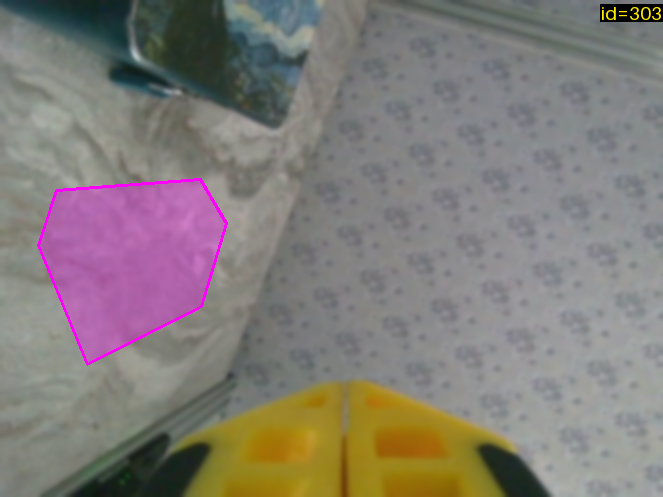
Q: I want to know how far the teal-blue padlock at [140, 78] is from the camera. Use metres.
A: 0.237 m
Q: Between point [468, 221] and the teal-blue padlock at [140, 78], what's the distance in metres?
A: 0.558 m
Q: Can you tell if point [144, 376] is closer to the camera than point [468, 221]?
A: Yep
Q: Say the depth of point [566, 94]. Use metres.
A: 0.657 m
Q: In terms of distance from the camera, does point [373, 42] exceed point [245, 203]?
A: Yep
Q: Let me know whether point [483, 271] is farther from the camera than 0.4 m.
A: Yep
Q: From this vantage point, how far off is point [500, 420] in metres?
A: 0.664 m
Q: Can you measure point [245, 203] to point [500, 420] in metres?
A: 0.537 m
